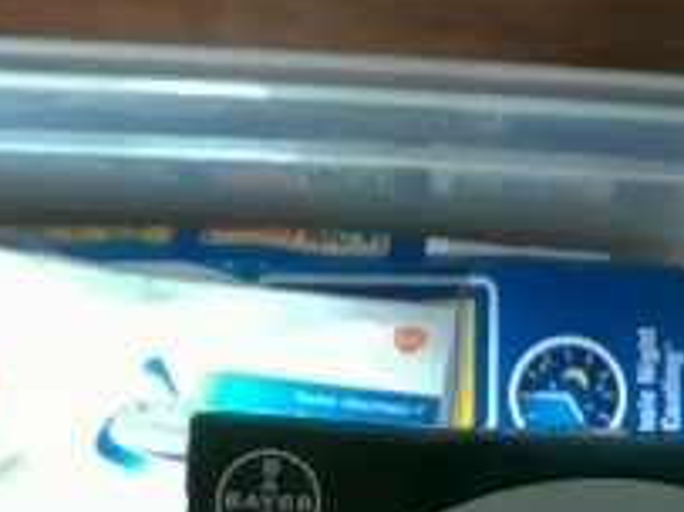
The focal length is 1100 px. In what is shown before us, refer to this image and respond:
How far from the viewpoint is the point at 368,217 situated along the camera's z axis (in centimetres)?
22.0

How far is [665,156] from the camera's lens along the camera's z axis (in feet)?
0.497

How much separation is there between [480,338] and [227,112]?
0.071 metres

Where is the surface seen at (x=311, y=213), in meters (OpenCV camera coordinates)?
(-0.005, -0.008, 0.222)

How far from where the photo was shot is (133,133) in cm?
16.5

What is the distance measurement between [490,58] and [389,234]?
4.7cm

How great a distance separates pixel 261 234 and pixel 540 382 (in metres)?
0.060

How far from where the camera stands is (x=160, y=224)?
228 mm

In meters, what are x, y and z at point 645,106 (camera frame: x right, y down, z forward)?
(0.039, -0.019, 0.136)

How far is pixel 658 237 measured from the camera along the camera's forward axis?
21.9cm

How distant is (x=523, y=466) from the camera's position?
2.96 inches

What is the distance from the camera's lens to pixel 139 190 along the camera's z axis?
232mm

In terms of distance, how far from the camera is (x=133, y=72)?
0.479 ft

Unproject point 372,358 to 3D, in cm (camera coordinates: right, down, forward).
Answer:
(0.6, 1.8, 19.9)

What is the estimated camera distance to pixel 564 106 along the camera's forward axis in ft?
0.451
